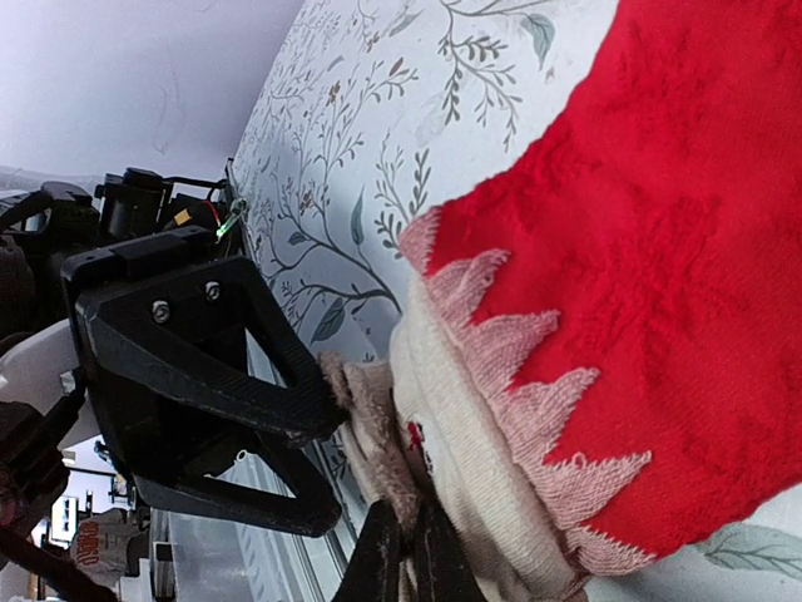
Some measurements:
(1) In a straight line, how far is the red knit near (647, 222) from the fingertips?
Solution: 82 millimeters.
